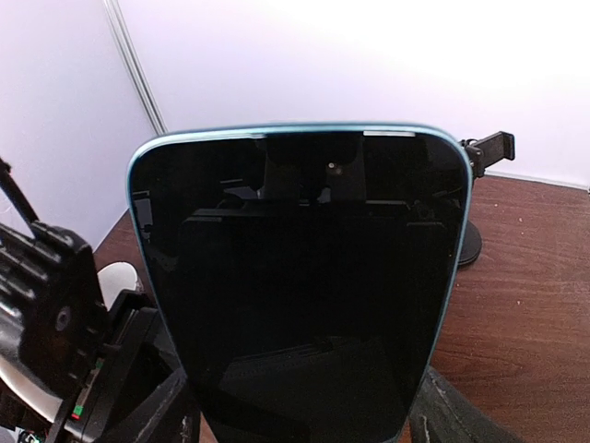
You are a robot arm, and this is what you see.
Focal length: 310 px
(1) Along the optical axis, what's the offset from the spot at (x=532, y=24) to the spot at (x=83, y=188), in centimetres? Roughly is fine. Leave out the unit.
Solution: 25
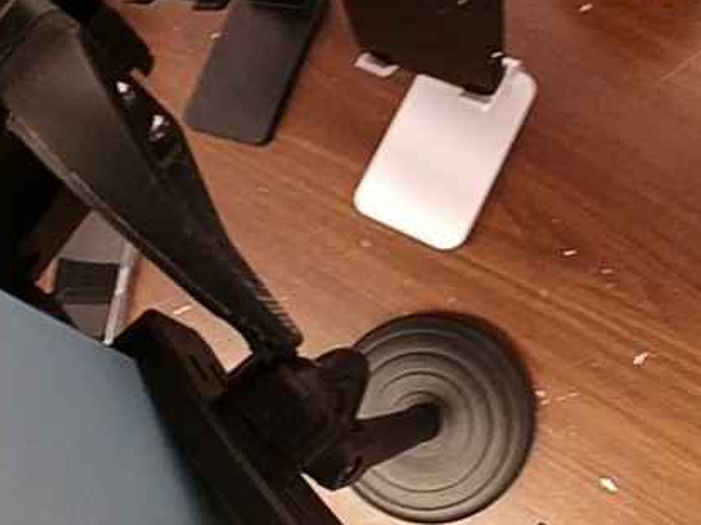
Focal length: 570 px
(2) Along the optical axis, what's the offset from the spot at (x=455, y=81) to the spot at (x=461, y=294), in centimetres? Roughly is fine. Leave out the unit.
Solution: 6
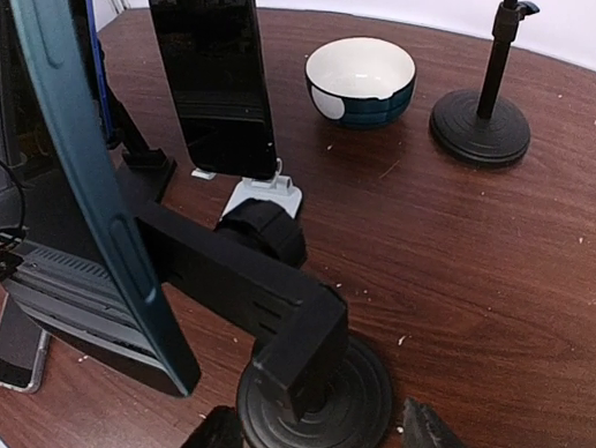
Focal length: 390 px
(3) Along the optical axis, what's the offset from the spot at (x=262, y=210) to the spot at (x=474, y=361), in centimetres? Roughly is fine. Leave out the unit.
Solution: 16
